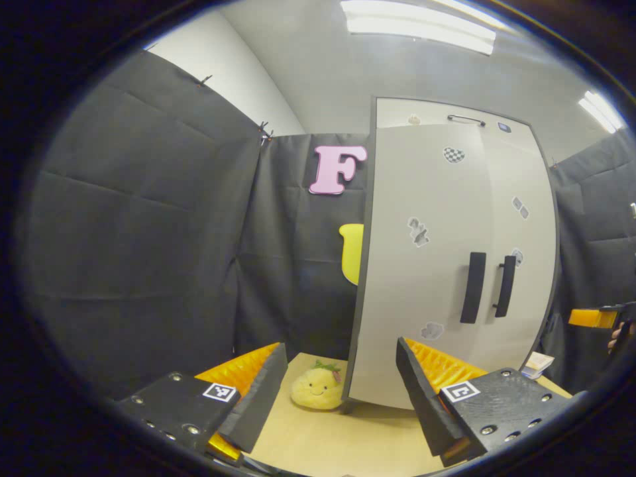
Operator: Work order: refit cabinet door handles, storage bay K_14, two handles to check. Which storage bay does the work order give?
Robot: K_14
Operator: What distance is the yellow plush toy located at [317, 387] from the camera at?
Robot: From the lens, the yellow plush toy located at [317, 387] is about 51.0cm away.
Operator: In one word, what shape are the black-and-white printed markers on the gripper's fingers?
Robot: Square
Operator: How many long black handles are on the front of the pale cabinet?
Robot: Two
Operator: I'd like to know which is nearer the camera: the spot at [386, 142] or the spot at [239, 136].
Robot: Measured from the camera, the closer of the spot at [386, 142] and the spot at [239, 136] is the spot at [386, 142].
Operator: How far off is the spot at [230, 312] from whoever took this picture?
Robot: Along the camera's viewing axis, the spot at [230, 312] is 96.2cm out.
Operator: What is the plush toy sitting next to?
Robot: The plush toy is next to the bottom of the pale cabinet with black handles.
